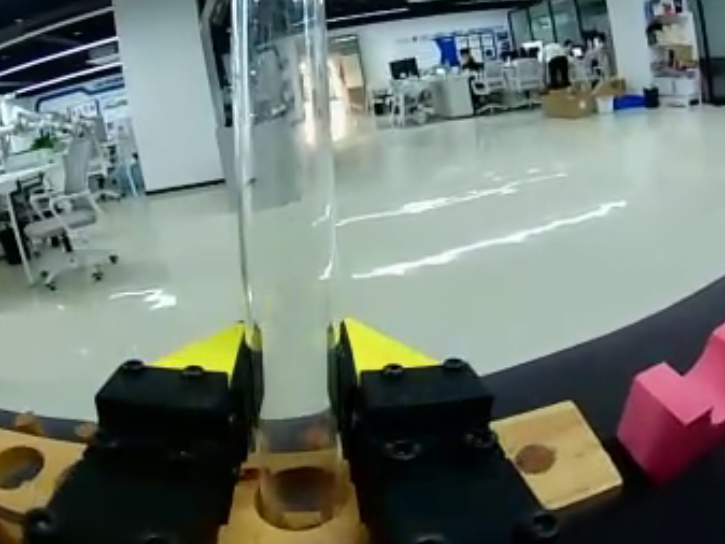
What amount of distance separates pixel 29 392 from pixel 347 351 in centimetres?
196.3

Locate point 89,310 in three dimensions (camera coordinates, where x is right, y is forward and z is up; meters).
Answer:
(-1.458, 2.169, -0.286)

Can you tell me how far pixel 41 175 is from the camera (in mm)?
2840

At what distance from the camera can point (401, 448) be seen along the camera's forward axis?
0.264 feet

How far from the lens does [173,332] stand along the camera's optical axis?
196.6 centimetres

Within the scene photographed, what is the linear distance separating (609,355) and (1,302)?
315.4cm

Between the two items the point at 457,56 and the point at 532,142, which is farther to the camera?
the point at 457,56

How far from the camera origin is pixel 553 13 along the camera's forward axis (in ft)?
16.70

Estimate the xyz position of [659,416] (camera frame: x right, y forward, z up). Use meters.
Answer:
(0.128, 0.160, -0.071)

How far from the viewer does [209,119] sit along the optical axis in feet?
14.73

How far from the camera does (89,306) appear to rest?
87.56 inches

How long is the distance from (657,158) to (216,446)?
4207 mm

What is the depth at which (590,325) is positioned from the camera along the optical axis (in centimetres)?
161.7

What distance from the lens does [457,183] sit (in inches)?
138.79

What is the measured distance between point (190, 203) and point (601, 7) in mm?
5934

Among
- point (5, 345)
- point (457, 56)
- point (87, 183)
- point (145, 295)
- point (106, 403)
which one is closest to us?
point (106, 403)

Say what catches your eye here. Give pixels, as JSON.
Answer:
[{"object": "clear glass test tube", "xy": [276, 136]}]

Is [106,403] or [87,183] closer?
[106,403]
